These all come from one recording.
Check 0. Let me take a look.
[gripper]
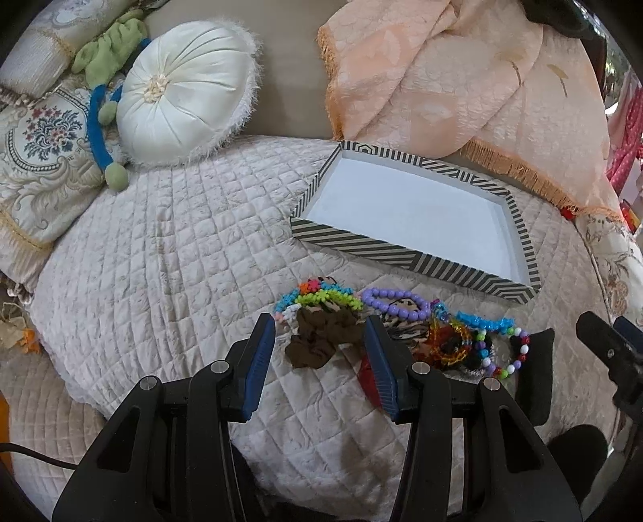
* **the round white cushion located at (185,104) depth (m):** 0.35
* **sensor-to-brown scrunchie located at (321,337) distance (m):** 0.19
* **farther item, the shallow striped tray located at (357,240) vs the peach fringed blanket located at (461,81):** peach fringed blanket
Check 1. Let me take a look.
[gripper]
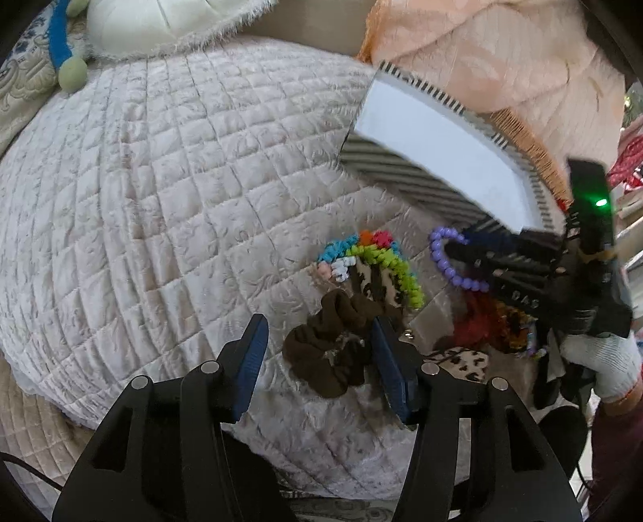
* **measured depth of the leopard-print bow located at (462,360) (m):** 0.14
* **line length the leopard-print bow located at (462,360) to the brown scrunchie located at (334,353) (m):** 0.09
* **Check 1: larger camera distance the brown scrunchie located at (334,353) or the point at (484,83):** point at (484,83)
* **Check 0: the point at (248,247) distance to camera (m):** 0.30
